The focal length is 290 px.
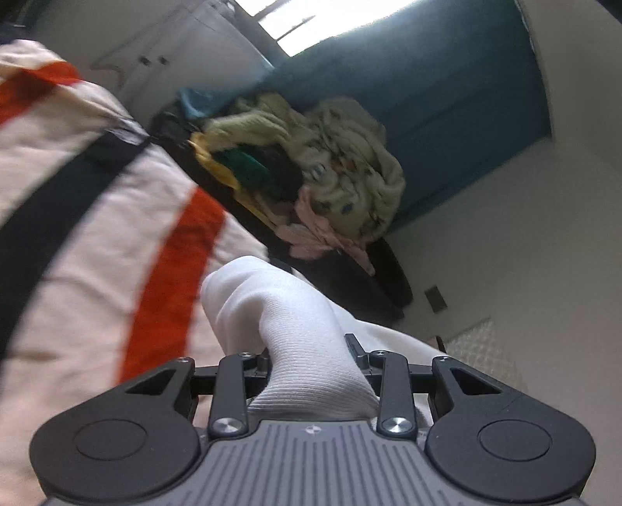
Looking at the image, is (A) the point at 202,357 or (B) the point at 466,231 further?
(B) the point at 466,231

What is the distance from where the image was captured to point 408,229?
6.734 feet

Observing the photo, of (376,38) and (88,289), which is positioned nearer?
(88,289)

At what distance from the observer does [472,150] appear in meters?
1.695

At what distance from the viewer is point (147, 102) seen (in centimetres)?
115.3

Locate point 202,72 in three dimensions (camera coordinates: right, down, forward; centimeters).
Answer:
(-54.8, -99.8, 114.2)

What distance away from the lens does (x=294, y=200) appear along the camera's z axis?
127.4 centimetres

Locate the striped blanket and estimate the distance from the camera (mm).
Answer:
(97, 233), 308 mm

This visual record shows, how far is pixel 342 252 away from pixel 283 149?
0.528m

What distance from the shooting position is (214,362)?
1.254 ft

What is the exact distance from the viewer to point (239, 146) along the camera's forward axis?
3.610ft

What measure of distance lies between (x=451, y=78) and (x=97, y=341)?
1.971 metres

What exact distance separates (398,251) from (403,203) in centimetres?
34.2

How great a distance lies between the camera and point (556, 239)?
125.9 cm

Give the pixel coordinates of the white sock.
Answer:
(280, 327)

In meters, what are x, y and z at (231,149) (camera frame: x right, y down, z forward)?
(-0.324, -0.497, 1.088)

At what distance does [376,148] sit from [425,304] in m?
0.949

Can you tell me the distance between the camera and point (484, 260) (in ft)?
5.066

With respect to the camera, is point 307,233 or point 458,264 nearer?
point 307,233
